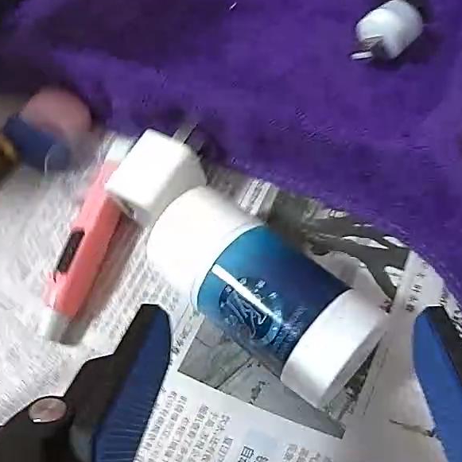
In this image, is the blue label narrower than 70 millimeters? yes
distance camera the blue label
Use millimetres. ~135 millimeters
